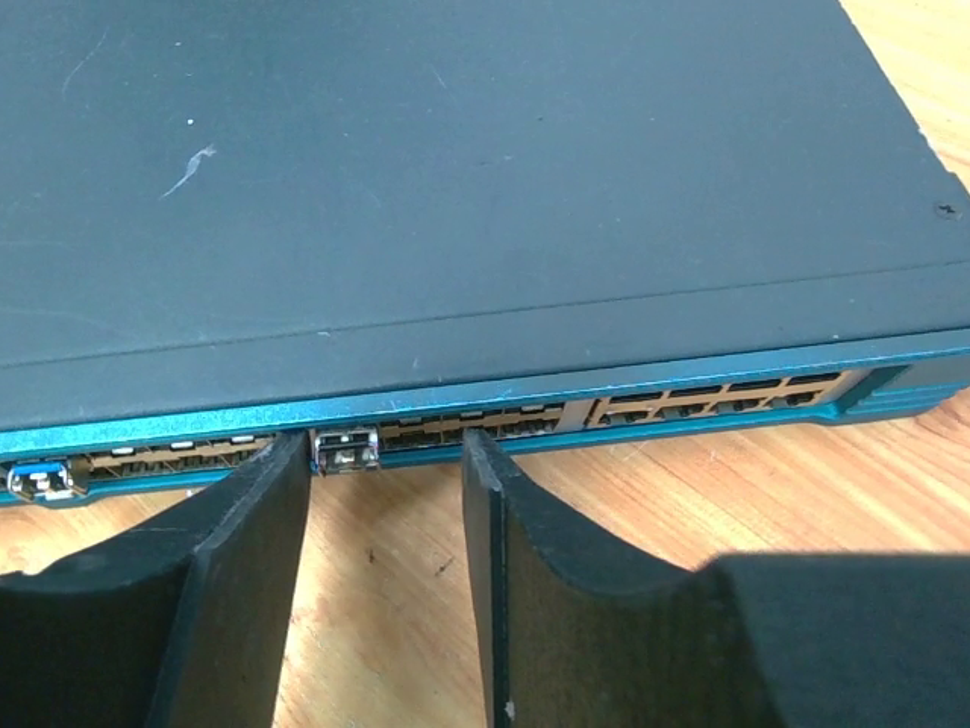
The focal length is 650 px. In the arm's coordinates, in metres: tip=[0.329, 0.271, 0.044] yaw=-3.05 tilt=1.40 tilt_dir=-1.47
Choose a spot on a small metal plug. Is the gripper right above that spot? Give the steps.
Small metal plug: pixel (347, 449)
Spot straight below the gripper: (383, 445)
Error right in the image ≈ -0.007 m
Error up in the image ≈ -0.002 m
Image right, in the arm's axes = (cos(yaw), sin(yaw)) = (cos(-3.05), sin(-3.05)) = (-0.996, -0.091)
Image up, in the arm's axes = (-sin(yaw), cos(yaw)) = (0.091, -0.996)
Move = error right × image right + error up × image up = -0.007 × (-0.996, -0.091) + (-0.002) × (0.091, -0.996) = (0.007, 0.003) m
Goal = tip + move = (0.329, 0.271) + (0.007, 0.003) = (0.336, 0.274) m
Length of the move = √(0.007² + 0.003²) = 0.008 m
Lined up (within 0.02 m)? 0.008 < 0.02, so yes
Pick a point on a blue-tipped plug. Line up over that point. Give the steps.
Blue-tipped plug: pixel (47, 480)
Spot straight below the gripper: (383, 445)
Error right in the image ≈ -0.073 m
Error up in the image ≈ -0.010 m
Image right, in the arm's axes = (cos(yaw), sin(yaw)) = (cos(-3.05), sin(-3.05)) = (-0.996, -0.091)
Image up, in the arm's axes = (-sin(yaw), cos(yaw)) = (0.091, -0.996)
Move = error right × image right + error up × image up = -0.073 × (-0.996, -0.091) + (-0.010) × (0.091, -0.996) = (0.072, 0.017) m
Goal = tip + move = (0.329, 0.271) + (0.072, 0.017) = (0.401, 0.288) m
Length of the move = √(0.072² + 0.017²) = 0.074 m
Lined up before the move (within 0.02 m)? 0.074 ≥ 0.02, so no
